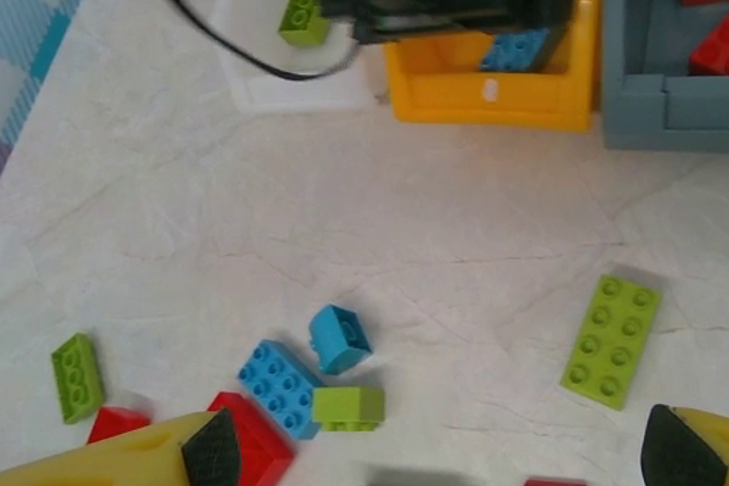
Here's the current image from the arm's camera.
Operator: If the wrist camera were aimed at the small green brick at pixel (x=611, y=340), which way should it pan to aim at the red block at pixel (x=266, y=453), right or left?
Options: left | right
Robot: left
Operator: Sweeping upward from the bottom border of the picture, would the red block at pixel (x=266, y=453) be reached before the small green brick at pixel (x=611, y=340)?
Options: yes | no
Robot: yes
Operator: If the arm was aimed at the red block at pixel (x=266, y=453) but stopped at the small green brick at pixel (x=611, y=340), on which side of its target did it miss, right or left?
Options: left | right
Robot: right
